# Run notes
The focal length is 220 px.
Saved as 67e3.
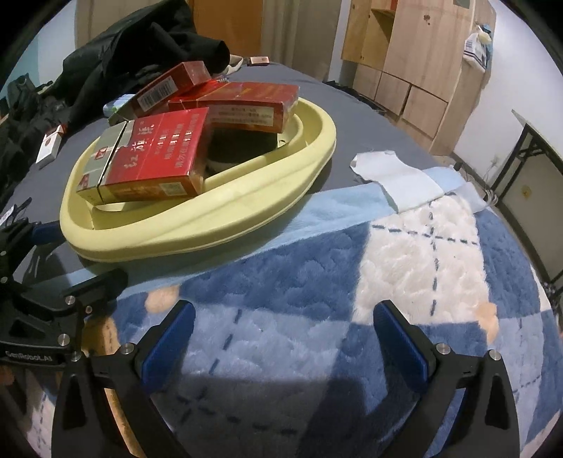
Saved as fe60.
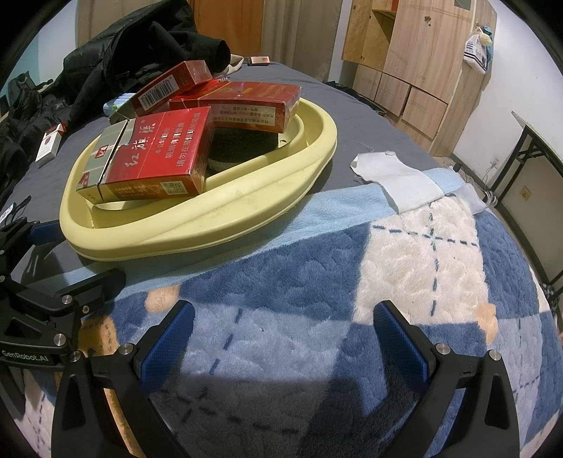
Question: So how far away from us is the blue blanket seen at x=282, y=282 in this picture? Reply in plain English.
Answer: Around 0.114 m.

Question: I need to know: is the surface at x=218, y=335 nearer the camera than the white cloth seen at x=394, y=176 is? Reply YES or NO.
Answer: YES

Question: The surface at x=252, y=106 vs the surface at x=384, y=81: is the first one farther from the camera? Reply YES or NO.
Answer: NO

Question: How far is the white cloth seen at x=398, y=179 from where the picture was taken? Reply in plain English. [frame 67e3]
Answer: Estimated at 0.158 m.

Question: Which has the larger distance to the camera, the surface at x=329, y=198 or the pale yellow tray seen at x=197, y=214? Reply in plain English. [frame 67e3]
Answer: It would be the surface at x=329, y=198.

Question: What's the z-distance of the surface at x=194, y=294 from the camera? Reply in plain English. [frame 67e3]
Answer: That's 0.111 m.

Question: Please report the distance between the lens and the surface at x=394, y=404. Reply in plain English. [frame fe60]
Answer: Roughly 0.076 m from the viewpoint.

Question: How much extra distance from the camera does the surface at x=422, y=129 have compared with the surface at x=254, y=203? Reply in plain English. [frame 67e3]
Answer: Around 1.106 m deeper.

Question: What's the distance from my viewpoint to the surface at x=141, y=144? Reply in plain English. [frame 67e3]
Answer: The camera is 0.099 m from the surface at x=141, y=144.

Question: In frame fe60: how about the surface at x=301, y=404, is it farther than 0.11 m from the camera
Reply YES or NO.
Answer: NO

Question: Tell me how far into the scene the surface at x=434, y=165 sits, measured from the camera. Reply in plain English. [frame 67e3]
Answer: It's about 0.201 m away.

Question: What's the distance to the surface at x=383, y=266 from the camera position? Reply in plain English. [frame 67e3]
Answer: 0.118 m, roughly.

